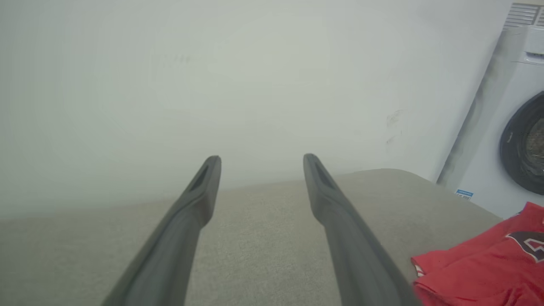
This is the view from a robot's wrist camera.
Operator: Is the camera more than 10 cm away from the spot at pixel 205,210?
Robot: No.
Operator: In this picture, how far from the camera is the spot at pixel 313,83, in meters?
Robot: Approximately 0.608 m.
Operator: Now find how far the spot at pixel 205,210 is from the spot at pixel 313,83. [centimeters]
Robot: Approximately 58.4 cm.
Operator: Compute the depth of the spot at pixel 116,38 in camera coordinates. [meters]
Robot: Approximately 0.405 m.
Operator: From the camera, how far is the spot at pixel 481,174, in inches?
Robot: Approximately 38.1 in.
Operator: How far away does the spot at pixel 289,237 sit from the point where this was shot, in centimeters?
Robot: Approximately 32.0 cm.
